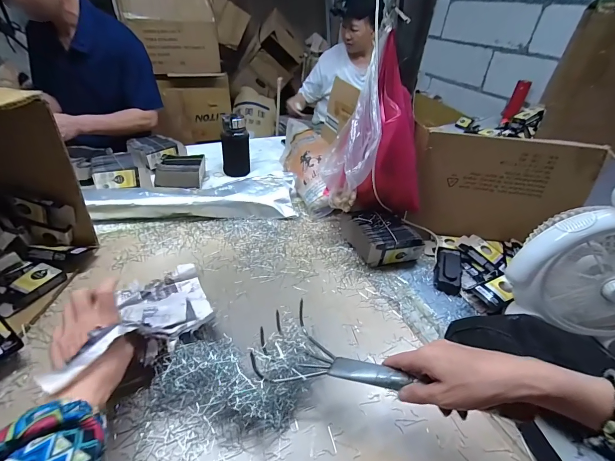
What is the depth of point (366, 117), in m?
0.545
